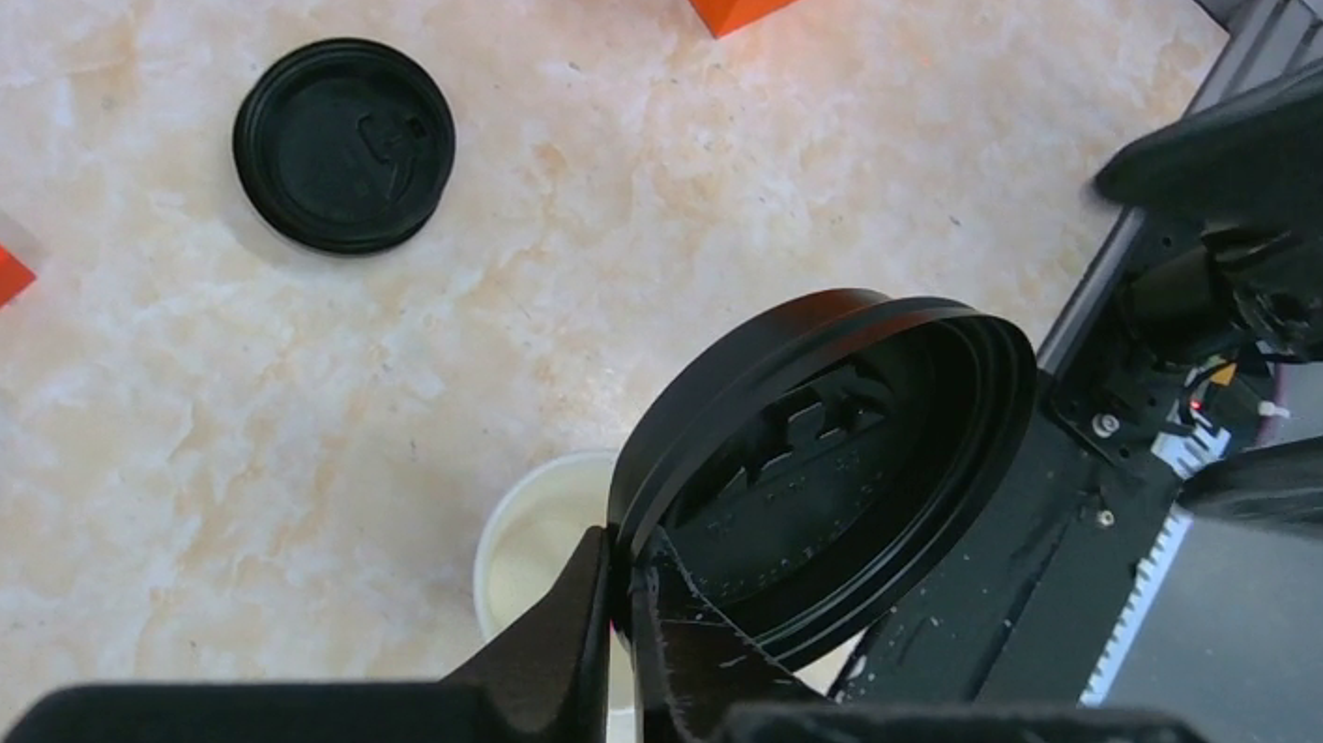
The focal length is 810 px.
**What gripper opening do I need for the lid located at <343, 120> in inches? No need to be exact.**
roughly 4 inches

